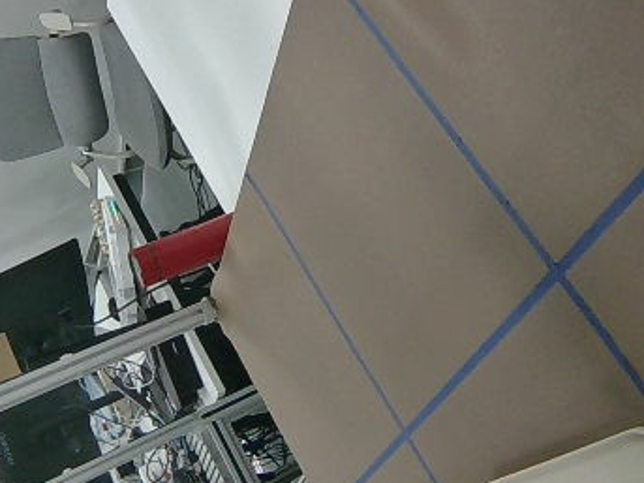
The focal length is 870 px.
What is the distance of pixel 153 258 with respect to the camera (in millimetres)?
1357

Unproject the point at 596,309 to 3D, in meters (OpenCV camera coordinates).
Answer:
(0.212, 0.052, 0.678)

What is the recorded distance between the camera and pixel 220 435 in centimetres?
200.7

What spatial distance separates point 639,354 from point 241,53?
826 mm

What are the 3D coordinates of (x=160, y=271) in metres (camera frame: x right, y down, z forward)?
(-0.253, 0.047, 1.368)

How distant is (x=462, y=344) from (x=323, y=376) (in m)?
0.369

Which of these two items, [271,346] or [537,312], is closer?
[537,312]

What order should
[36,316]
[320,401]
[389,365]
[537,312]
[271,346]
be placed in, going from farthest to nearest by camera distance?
[36,316] > [271,346] > [320,401] > [389,365] > [537,312]

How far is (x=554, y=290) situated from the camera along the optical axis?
713 millimetres

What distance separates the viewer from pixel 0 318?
213.7cm

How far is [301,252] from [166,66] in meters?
0.648

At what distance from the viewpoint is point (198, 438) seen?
6.734ft

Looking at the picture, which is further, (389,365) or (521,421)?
(389,365)

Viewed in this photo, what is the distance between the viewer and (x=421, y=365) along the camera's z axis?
95.0 centimetres

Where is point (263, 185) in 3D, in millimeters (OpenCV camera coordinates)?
(-77, -75, 1144)

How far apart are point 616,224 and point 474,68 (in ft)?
0.558

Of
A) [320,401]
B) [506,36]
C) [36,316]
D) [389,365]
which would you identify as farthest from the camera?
[36,316]

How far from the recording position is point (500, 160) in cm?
71.0

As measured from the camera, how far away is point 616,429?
70.9cm

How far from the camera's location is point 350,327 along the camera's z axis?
42.15 inches

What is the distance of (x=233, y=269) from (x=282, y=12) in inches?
16.41

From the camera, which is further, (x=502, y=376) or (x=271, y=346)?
(x=271, y=346)

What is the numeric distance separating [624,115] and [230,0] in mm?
814
